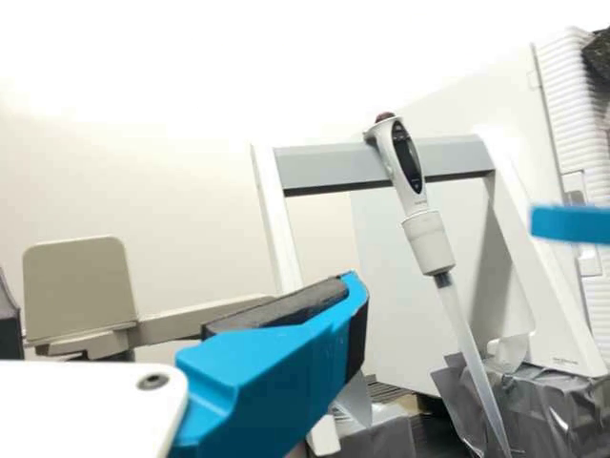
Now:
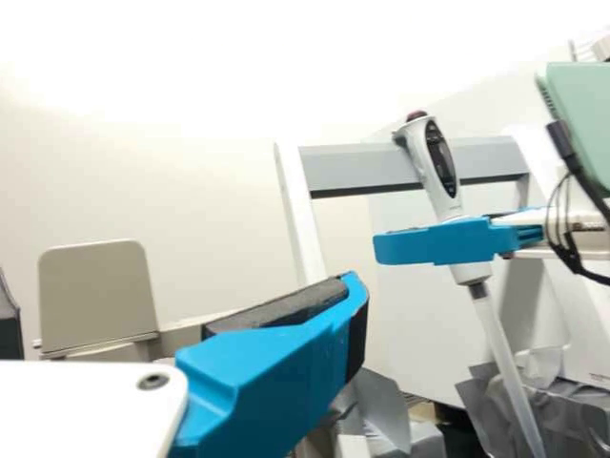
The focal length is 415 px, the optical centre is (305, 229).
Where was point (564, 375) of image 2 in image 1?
[530, 360]
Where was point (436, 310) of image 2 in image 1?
[415, 303]
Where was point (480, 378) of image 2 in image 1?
[455, 366]
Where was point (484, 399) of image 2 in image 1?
[459, 386]
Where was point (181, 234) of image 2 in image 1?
[170, 235]
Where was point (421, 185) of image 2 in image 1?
[390, 182]
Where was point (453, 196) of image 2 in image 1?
[418, 191]
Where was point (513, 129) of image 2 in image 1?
[479, 128]
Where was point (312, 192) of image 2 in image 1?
[285, 190]
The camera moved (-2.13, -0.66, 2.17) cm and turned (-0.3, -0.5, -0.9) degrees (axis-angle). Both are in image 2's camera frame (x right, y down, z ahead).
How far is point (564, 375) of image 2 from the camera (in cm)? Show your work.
Same point in image 1: (530, 360)
Lens distortion: small
Corrected for the turn = (530, 360) rotated by (0.3, 0.5, 0.9) degrees = (532, 362)
Disparity in x = 532 - 564 = -32 px
Pixels from centre = 532 - 305 = 227 px
Depth = (focal length * move right - pixels from centre * move ahead) / disparity = (415 * (-2.13) - 227 * 2.17) / (-32) = (-883.95 - 492.59) / (-32) = -1376.54 / (-32) = 43.0 cm
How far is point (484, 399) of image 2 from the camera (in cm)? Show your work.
Same point in image 1: (459, 386)
Lens distortion: small
Corrected for the turn = (459, 386) rotated by (0.3, 0.5, 0.9) degrees = (460, 386)
Disparity in x = 460 - 484 = -24 px
Pixels from centre = 460 - 305 = 155 px
Depth = (focal length * move right - pixels from centre * move ahead) / disparity = (415 * (-2.13) - 155 * 2.17) / (-24) = (-883.95 - 336.35) / (-24) = -1220.3 / (-24) = 50.8 cm
